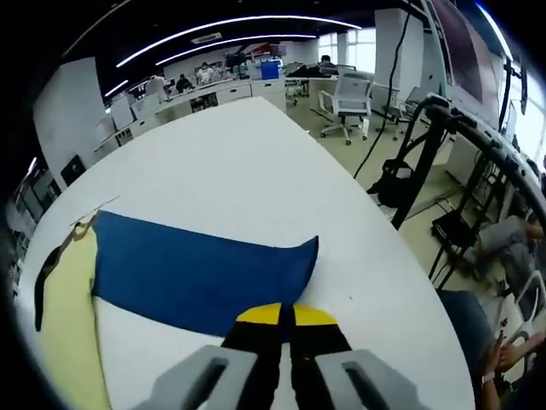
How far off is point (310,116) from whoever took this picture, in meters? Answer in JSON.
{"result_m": 2.808}
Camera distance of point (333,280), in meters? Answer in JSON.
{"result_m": 0.155}
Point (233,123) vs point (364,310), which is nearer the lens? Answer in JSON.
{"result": "point (364,310)"}
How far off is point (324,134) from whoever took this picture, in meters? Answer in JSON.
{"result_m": 2.133}
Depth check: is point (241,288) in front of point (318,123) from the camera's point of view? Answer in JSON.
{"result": true}
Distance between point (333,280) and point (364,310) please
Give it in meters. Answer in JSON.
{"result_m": 0.042}
